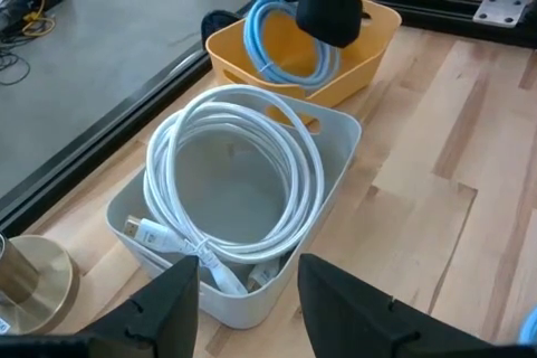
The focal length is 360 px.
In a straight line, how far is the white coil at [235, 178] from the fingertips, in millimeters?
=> 284
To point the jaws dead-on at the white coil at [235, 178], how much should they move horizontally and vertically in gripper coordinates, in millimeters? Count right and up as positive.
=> 10, -51
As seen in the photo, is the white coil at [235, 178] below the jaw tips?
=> no
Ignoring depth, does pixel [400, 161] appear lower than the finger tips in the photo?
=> no
